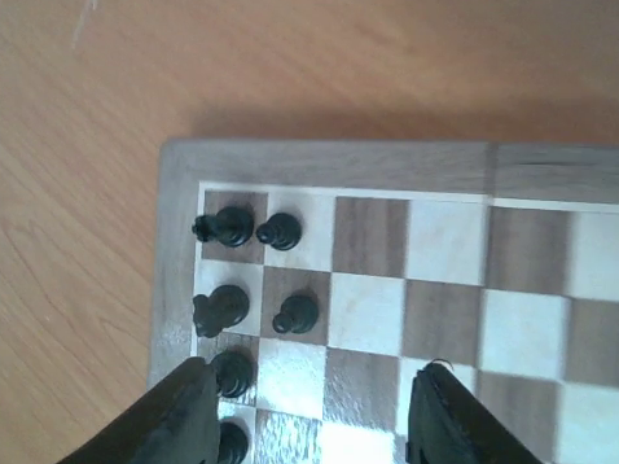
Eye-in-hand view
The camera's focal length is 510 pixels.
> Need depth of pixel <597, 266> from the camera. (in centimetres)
17.7 centimetres
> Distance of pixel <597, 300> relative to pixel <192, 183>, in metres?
0.167 metres
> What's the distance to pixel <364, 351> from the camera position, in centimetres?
20.4 centimetres
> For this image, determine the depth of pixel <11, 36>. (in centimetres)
28.4 centimetres
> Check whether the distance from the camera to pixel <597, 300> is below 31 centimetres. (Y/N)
Y
